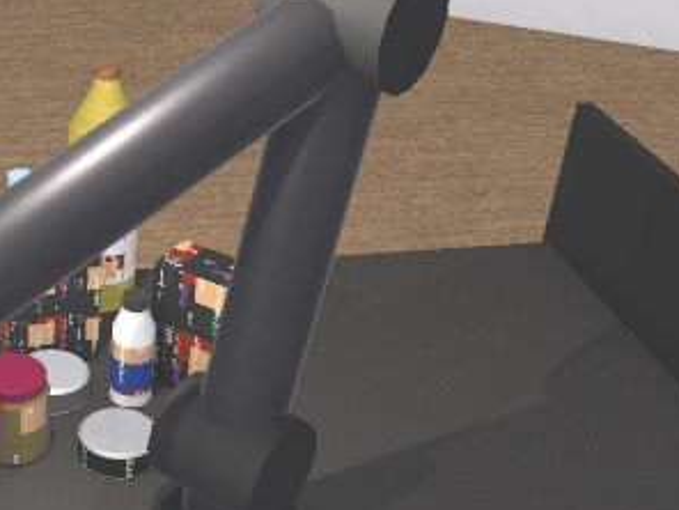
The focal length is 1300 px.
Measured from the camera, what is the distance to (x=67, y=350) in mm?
1485

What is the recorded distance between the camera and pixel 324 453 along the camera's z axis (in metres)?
1.419

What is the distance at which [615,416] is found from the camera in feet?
5.099

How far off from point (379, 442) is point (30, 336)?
40.8 cm

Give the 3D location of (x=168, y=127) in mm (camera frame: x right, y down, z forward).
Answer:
(-130, -98, 1000)

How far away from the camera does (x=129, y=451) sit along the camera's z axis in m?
1.318

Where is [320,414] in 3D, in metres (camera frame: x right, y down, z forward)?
(-0.022, 0.179, 1.478)

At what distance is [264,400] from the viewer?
1.171 meters

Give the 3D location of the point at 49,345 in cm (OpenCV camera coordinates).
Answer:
(-33.2, 10.4, 147.1)

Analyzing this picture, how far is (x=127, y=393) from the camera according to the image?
1430 millimetres

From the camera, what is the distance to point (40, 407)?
1.302m

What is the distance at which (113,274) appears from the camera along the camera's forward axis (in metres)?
1.576

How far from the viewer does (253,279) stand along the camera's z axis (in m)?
1.141
